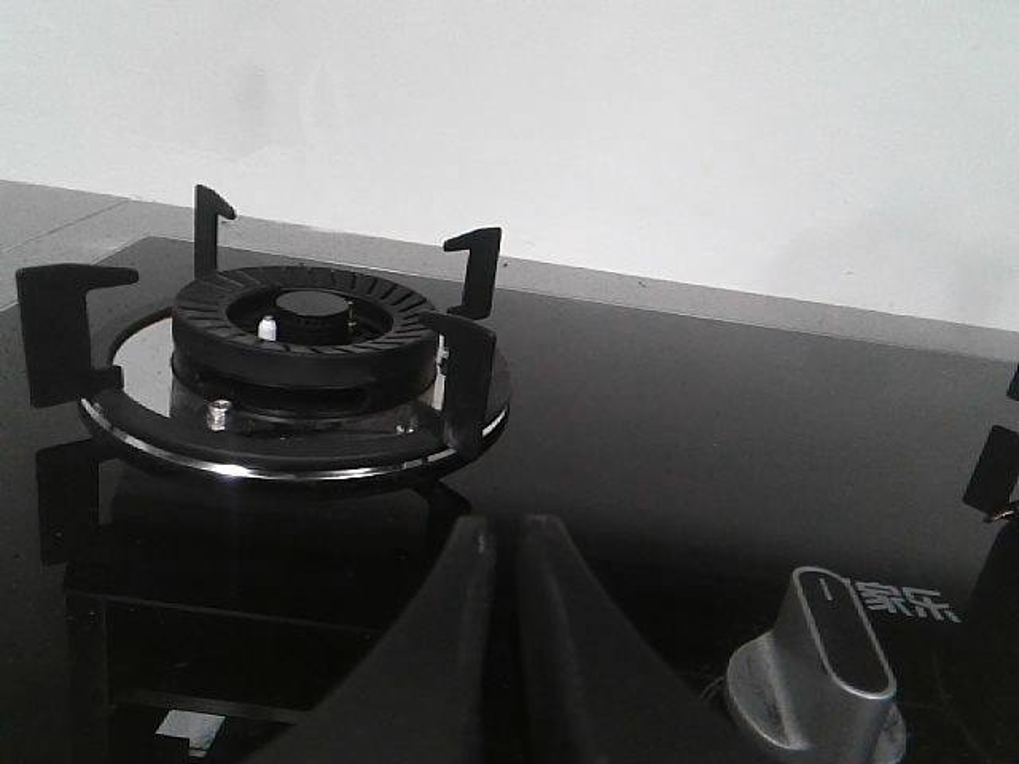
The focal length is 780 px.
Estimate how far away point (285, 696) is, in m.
0.191
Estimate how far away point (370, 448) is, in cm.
28.2
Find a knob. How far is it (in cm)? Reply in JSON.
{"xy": [828, 637], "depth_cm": 18.0}
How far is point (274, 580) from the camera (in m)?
0.228
